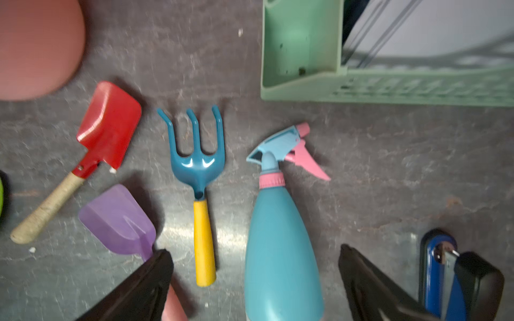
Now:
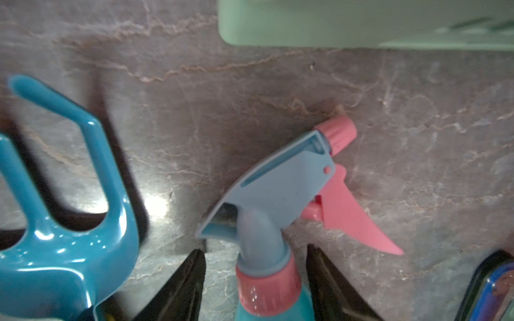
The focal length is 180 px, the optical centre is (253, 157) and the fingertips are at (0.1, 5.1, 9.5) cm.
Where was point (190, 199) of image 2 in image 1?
[243, 152]
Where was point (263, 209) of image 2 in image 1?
[271, 152]
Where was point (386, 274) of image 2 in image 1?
[344, 222]
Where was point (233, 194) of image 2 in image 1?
[260, 146]
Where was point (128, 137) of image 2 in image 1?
[227, 126]
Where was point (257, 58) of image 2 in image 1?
[272, 104]
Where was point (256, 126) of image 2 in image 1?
[270, 127]
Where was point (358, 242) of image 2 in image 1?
[321, 192]
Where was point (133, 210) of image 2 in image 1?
[224, 152]
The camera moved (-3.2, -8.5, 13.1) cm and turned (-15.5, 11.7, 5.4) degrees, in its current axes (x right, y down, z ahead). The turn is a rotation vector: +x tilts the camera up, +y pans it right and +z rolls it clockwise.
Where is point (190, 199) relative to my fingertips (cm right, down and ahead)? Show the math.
Same point in image 1: (243, 152)
Lens distortion: small
Corrected for the turn = (243, 152) rotated by (15.5, -11.7, -5.4) degrees = (201, 103)
Shift in y = 103 - 199 = -96 px
Pixels from centre = 103 - 157 = -54 px
Depth = (focal length · move down - pixels from centre · move ahead) / shift = (180 · (-8.5) - (-54) · 13.1) / (-96) = (-1530 - (-707.4)) / (-96) = -822.6 / (-96) = 8.6 cm
Right of the camera = (x - centre x) · depth / focal length = (190 - 253) · 8.6 / 180 = -3.0 cm
Down from the camera = (y - centre y) · depth / focal length = (199 - 157) · 8.6 / 180 = 2.0 cm
From the fingertips = (right, down, depth) - fingertips = (-3.0, 2.0, 8.6) - (0.1, 5.1, 9.5) = (-3.1, -3.1, -0.9) cm
Between the fingers? no
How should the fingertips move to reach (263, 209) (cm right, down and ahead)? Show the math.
Same point in image 1: (271, 152)
Lens distortion: small
Corrected for the turn = (271, 152) rotated by (15.5, -11.7, -5.4) degrees = (231, 102)
Shift in y = 102 - 209 = -107 px
Pixels from centre = 102 - 157 = -55 px
Depth = (focal length · move down - pixels from centre · move ahead) / shift = (180 · (-8.5) - (-55) · 13.1) / (-107) = (-1530 - (-720.5)) / (-107) = -809.5 / (-107) = 7.6 cm
Right of the camera = (x - centre x) · depth / focal length = (263 - 253) · 7.6 / 180 = 0.4 cm
Down from the camera = (y - centre y) · depth / focal length = (209 - 157) · 7.6 / 180 = 2.2 cm
From the fingertips = (right, down, depth) - fingertips = (0.4, 2.2, 7.6) - (0.1, 5.1, 9.5) = (0.3, -2.9, -1.9) cm
Between the fingers? no
